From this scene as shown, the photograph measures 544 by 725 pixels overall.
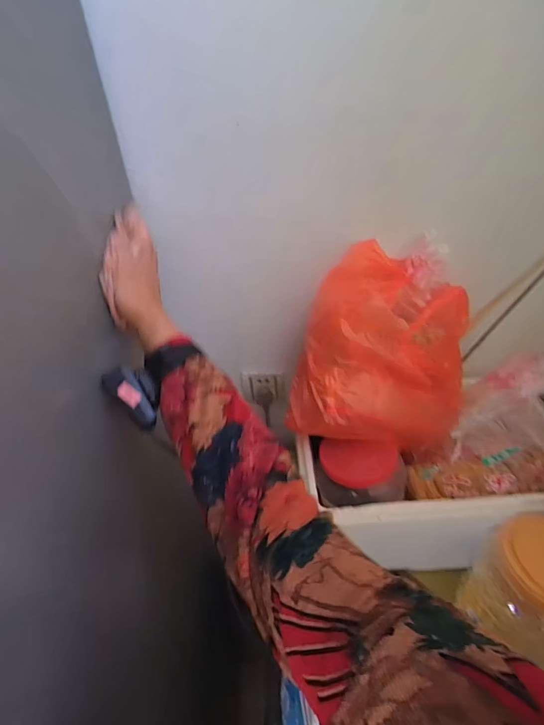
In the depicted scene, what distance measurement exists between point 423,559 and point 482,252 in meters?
0.506

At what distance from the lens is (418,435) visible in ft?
1.935

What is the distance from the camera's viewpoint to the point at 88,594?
1.867ft

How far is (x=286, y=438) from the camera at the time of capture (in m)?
0.828

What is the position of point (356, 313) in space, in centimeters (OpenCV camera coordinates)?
(11.8, -6.8, 52.8)

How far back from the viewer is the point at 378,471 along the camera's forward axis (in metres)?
0.592

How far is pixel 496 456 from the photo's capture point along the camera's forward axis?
54.9 centimetres

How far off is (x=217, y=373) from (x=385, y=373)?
0.940 ft

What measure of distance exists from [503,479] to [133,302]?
54.9 cm

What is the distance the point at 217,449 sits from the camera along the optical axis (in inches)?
12.99

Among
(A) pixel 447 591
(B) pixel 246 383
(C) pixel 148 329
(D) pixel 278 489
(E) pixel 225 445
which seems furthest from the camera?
(B) pixel 246 383

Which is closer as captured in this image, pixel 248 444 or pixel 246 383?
pixel 248 444

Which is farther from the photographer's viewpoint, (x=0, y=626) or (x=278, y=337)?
(x=278, y=337)

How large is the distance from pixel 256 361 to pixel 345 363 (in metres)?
0.242

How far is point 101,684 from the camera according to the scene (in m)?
0.550

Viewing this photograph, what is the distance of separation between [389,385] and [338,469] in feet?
0.557

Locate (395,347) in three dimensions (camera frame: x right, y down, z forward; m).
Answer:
(0.175, -0.022, 0.534)

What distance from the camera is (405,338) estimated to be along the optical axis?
21.03 inches

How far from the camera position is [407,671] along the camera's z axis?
0.179 meters

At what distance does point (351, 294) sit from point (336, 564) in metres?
0.393

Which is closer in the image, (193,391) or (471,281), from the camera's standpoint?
(193,391)

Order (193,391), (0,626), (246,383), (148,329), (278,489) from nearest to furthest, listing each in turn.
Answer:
(278,489)
(193,391)
(148,329)
(0,626)
(246,383)

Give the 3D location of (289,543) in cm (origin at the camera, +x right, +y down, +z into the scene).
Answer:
(1.2, 12.1, 25.2)
